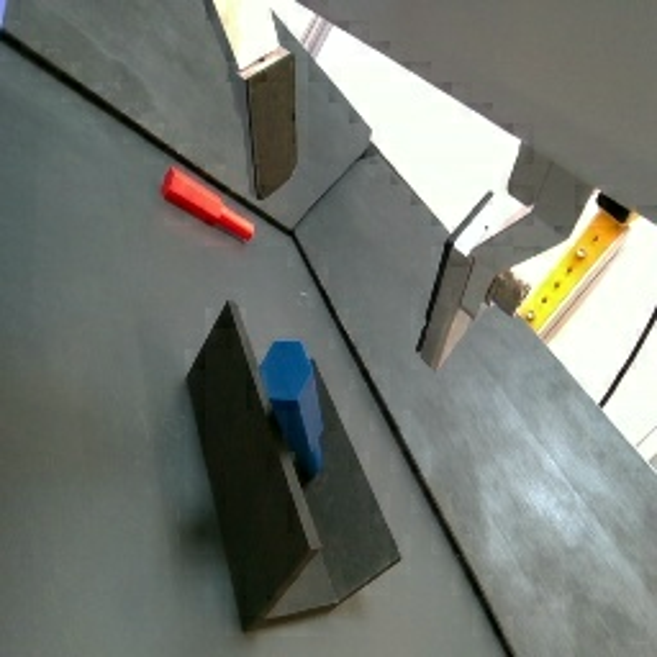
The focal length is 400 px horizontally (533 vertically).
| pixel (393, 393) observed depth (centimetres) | 43.1 |
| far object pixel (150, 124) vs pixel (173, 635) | pixel (150, 124) |
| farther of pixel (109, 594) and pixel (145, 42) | pixel (145, 42) |
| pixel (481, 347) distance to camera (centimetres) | 45.5 |
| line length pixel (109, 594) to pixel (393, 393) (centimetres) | 32.6 |
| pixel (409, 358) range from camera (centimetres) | 45.5 |
